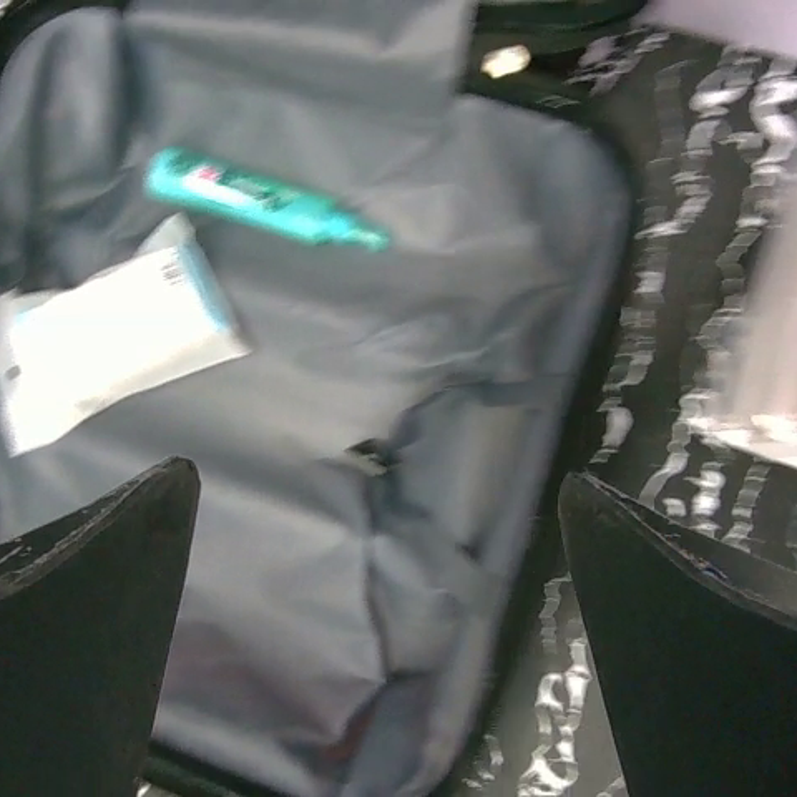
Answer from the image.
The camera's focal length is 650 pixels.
If the left and right halves of the photo were swapped, would the packet located at (93, 344) end up in the right half?
A) no
B) yes
-> B) yes
Poking the packet located at (93, 344) so it moves toward the image's vertical centre line: left or right side?
A) left
B) right
-> A) left
A scan reads the image's pixels row by row starting from the top. Which does it reach first, the packet located at (93, 344) or the bottle located at (185, 178)?
A) the packet
B) the bottle
-> B) the bottle
